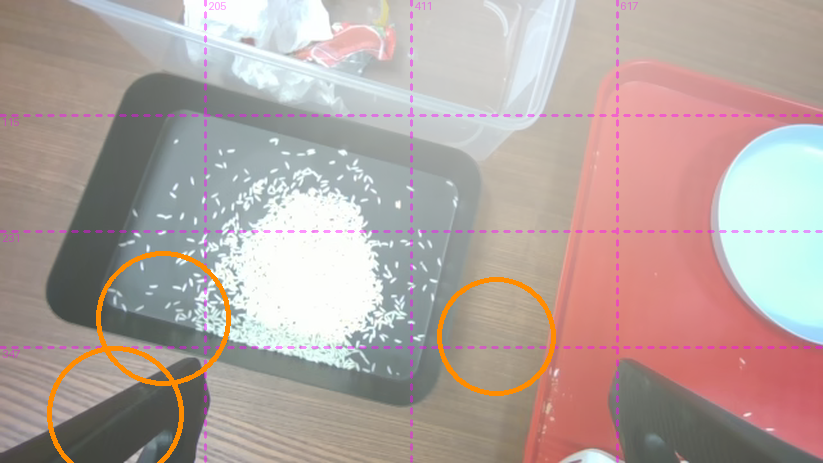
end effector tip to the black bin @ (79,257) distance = 32 centimeters.
